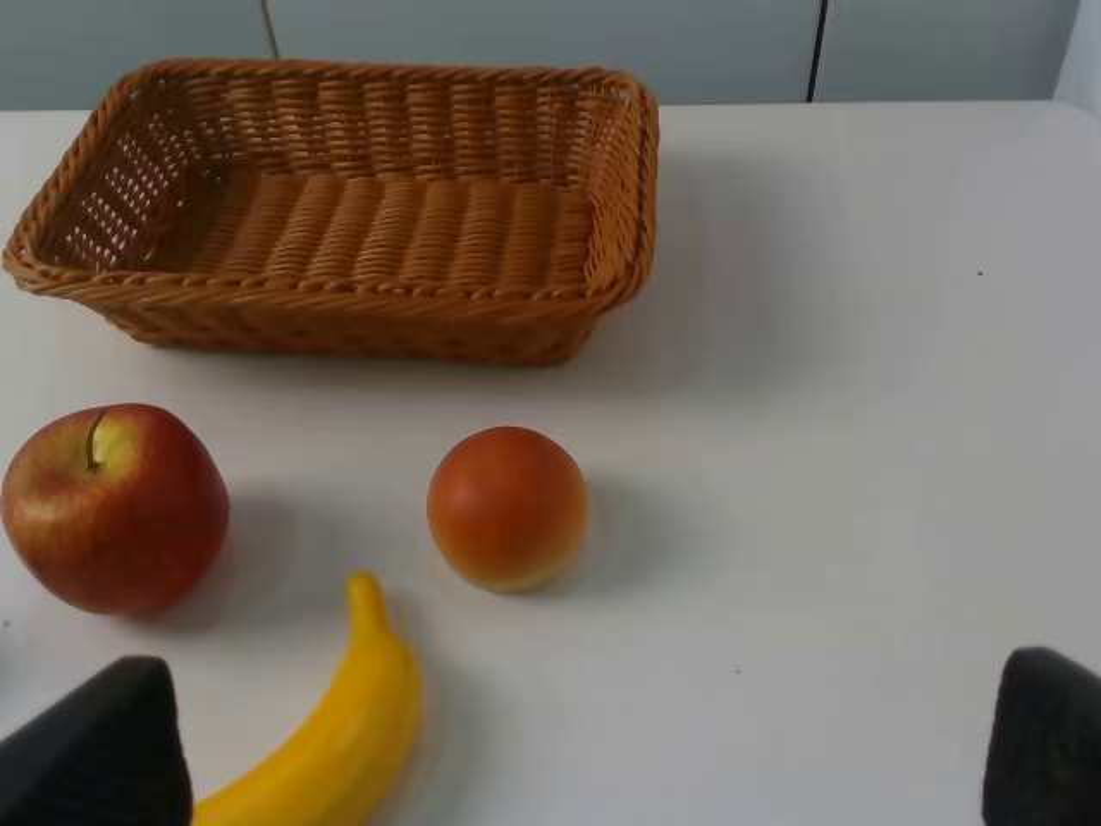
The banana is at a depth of 356 mm.
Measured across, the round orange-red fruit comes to 65 mm.
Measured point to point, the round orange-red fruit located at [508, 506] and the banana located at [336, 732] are 102 mm apart.
